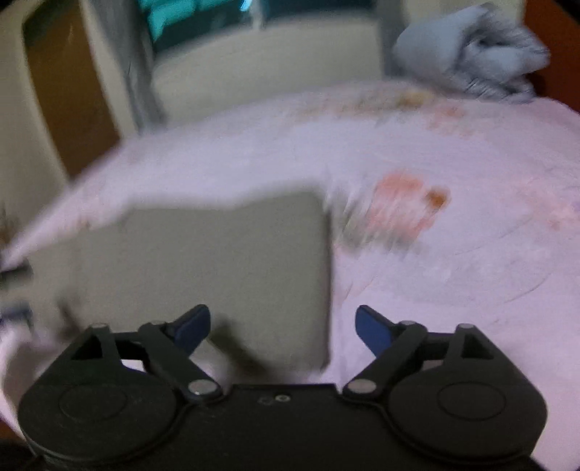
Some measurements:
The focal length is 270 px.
Q1. Tell me the distance from the camera to pixel x=356, y=275.
A1. 20.4 centimeters

Q2. depth of pixel x=238, y=145
A2. 54.7 centimeters

Q3. Of pixel x=311, y=247 and pixel x=255, y=32, which has the smaller depth?
A3. pixel x=311, y=247

Q4. From where this photo was taken, how far away is pixel x=340, y=176?
A4. 33.4 centimeters

